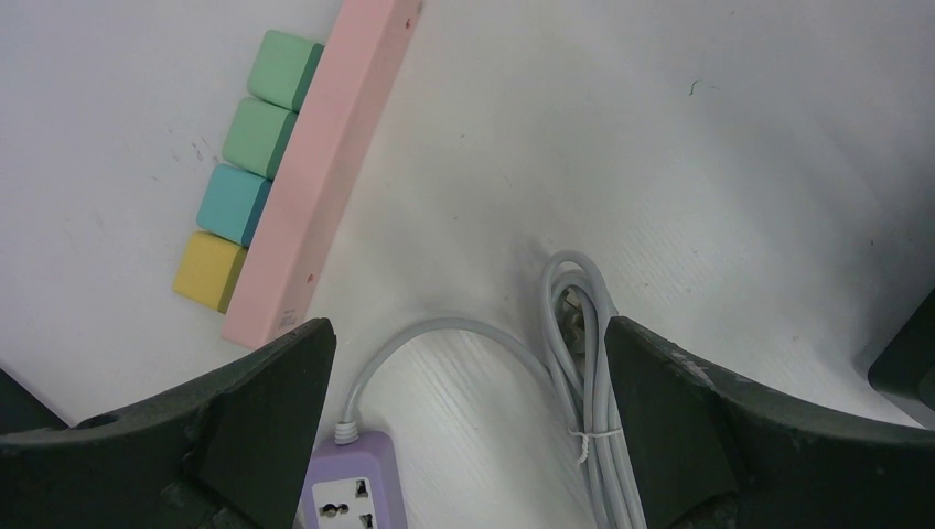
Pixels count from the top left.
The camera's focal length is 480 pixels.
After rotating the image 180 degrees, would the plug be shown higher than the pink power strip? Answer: yes
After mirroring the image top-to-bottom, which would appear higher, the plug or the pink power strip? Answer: the plug
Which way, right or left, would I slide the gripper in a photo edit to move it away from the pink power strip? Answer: right
